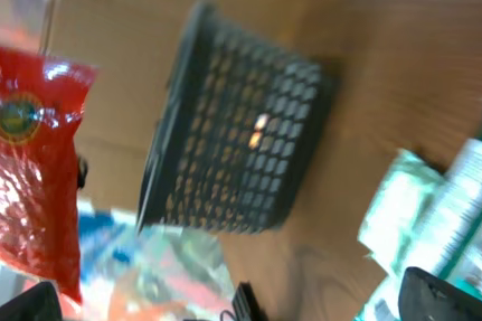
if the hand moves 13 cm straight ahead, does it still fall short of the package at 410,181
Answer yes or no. Yes.
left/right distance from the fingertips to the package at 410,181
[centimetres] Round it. right 20
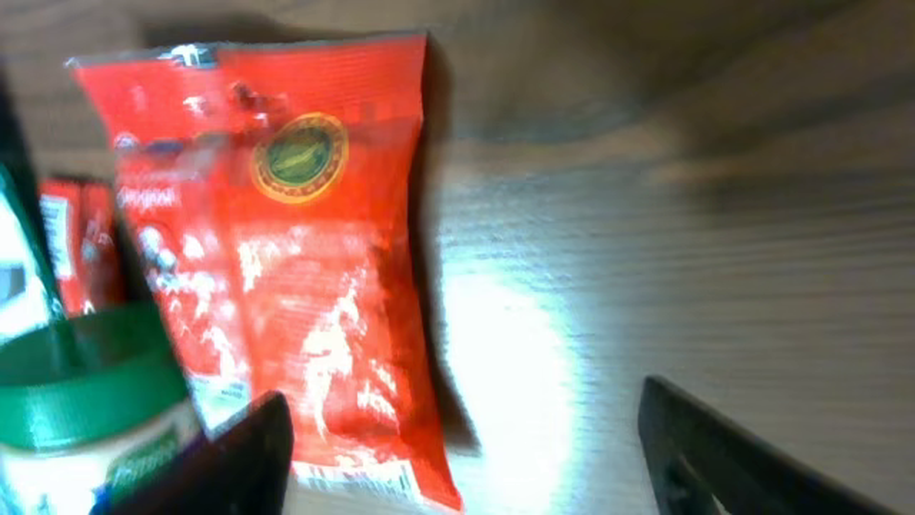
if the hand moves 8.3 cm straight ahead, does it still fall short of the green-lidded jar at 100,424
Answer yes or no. No.
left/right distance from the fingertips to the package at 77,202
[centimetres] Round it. left 16
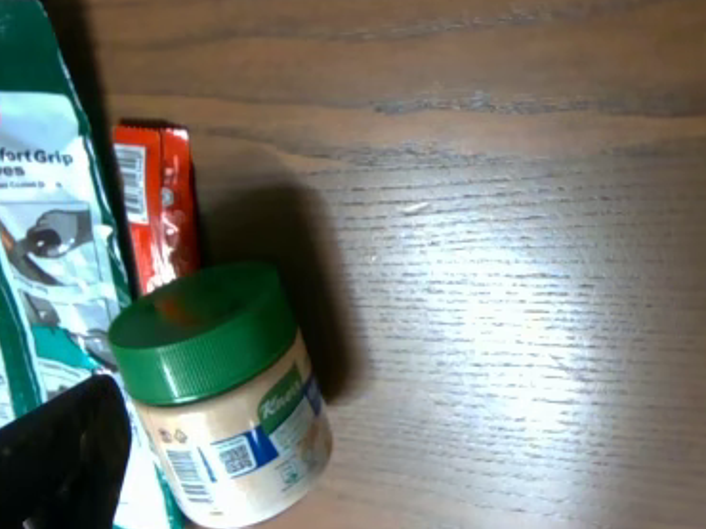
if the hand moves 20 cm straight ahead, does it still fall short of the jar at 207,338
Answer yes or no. No.
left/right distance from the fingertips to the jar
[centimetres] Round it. left 7
